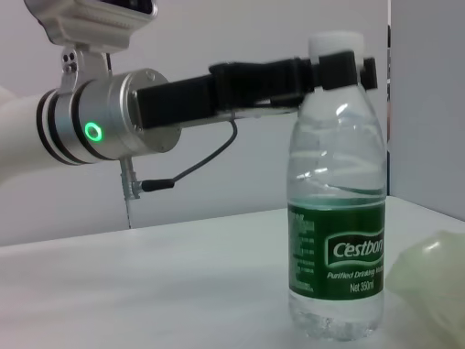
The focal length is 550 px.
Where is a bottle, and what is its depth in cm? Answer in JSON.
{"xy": [338, 173], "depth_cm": 31.6}
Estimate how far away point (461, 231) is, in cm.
69.5
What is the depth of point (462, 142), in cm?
71.6
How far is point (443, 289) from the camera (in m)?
0.457
